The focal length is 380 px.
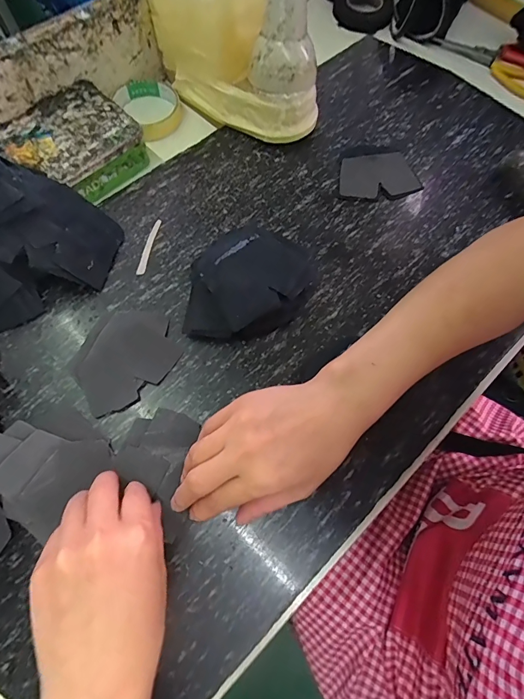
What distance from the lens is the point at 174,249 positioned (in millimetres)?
388

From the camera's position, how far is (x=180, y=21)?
1.293 feet

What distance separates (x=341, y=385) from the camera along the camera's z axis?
26.9 centimetres

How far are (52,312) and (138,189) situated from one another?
6.34 inches

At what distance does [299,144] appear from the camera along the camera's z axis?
1.445 feet

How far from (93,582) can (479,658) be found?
9.21 inches

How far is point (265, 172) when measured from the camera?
0.426 m

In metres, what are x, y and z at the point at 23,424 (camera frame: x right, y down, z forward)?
(-0.195, 0.061, 0.314)

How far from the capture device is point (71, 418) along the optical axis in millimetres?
321

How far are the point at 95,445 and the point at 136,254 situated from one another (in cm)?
18.7

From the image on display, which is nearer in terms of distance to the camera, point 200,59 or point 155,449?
point 155,449

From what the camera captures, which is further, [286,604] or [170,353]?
[170,353]

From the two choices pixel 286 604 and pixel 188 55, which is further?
pixel 188 55

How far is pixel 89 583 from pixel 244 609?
12.9 centimetres

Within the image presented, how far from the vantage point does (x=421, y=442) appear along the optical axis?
327mm

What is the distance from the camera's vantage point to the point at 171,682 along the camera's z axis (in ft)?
0.858

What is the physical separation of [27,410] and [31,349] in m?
0.056

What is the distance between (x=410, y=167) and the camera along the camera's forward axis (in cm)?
44.0

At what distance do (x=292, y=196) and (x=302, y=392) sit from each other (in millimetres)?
244

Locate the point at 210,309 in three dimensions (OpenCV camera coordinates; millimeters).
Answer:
(-45, -35, 338)

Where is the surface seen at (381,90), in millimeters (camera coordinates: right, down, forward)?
(150, -325, 482)

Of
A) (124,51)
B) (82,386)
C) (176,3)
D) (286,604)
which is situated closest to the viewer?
(286,604)

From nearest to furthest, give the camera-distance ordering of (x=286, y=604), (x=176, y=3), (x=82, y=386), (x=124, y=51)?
(x=286, y=604) < (x=82, y=386) < (x=176, y=3) < (x=124, y=51)
